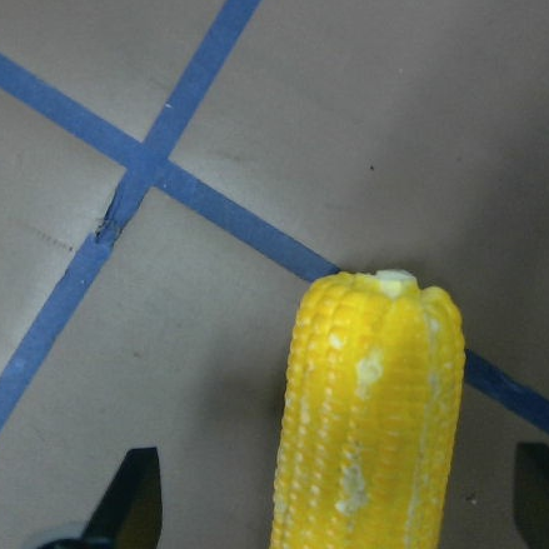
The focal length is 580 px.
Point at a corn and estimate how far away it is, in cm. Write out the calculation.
Position in the image: (377, 352)
Edges: (286, 403), (456, 423)
Size in pixels = √((456 - 286)² + (423 - 403)²) = 171 px
Physical size ≈ 4.9 cm
Depth = focal length · physical size / size in pixels = 580 · 4.9 / 171 = 16.6 cm
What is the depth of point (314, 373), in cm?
16.0
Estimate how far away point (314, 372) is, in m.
0.161
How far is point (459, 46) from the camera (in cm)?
19.1
